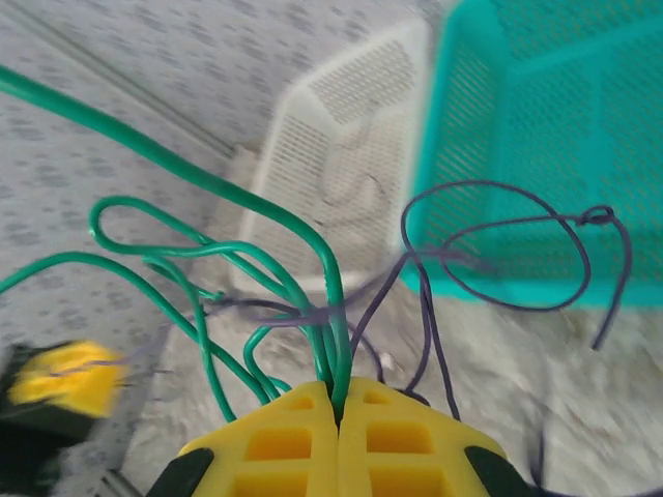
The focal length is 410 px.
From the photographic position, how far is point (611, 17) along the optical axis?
40.8 cm

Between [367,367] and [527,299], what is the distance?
23.6 centimetres

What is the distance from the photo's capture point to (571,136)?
411 millimetres

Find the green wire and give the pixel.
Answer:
(334, 331)

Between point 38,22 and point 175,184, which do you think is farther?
point 175,184

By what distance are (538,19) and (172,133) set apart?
2.432ft

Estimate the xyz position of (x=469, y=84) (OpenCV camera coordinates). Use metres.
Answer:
(0.152, -0.183, 0.447)

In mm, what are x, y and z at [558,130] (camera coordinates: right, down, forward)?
(238, -124, 422)

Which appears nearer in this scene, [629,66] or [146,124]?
[629,66]

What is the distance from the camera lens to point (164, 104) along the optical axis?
0.864m

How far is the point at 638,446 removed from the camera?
291 millimetres

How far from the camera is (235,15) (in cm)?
60.2

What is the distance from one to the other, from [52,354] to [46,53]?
69.7 centimetres

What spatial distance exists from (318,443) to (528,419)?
1.135ft

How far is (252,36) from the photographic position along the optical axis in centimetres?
63.4

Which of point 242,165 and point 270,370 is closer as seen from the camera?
point 270,370

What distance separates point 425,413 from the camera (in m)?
0.074

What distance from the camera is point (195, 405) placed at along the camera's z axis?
2.174ft
